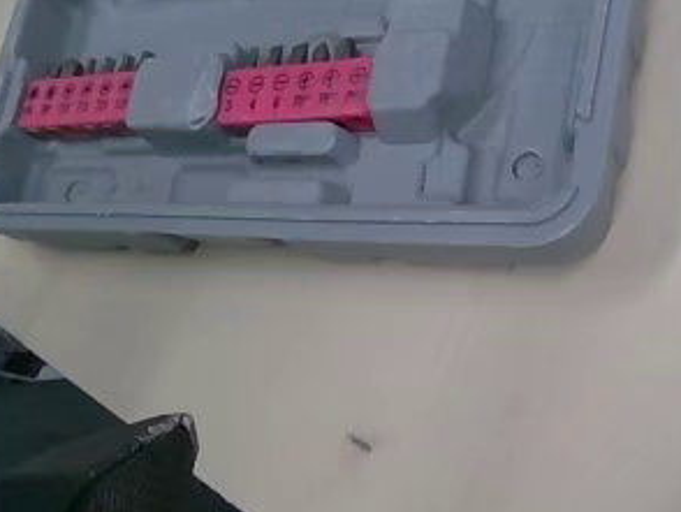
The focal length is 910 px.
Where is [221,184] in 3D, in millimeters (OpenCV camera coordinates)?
(-33, -20, 260)

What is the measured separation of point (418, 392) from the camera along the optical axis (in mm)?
214

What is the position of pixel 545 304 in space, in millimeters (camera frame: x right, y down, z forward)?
(48, 11, 206)

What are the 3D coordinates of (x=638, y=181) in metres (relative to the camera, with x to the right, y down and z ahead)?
(0.068, -0.017, 0.205)

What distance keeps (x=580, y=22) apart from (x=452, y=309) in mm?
77

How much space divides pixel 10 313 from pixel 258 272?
97 mm

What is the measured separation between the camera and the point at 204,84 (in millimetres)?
265

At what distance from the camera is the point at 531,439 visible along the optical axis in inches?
7.73

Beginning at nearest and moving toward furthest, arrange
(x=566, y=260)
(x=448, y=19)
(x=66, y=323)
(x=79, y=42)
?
1. (x=566, y=260)
2. (x=448, y=19)
3. (x=66, y=323)
4. (x=79, y=42)

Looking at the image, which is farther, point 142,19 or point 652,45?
point 142,19

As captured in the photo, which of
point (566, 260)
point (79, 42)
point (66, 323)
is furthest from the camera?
point (79, 42)

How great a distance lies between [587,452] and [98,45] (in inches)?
8.66

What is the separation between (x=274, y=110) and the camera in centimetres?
25.1

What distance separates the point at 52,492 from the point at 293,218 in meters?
0.163

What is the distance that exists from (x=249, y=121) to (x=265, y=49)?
0.029 m

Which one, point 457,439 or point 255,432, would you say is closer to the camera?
point 457,439

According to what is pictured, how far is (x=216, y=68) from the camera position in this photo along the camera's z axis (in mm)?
266

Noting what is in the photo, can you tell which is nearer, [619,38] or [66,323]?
[619,38]

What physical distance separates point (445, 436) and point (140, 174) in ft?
0.425

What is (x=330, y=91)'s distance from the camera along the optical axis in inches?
9.57

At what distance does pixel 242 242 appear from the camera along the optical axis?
258 millimetres

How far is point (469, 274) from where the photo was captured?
0.219 m

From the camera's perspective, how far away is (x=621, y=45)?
20.5cm
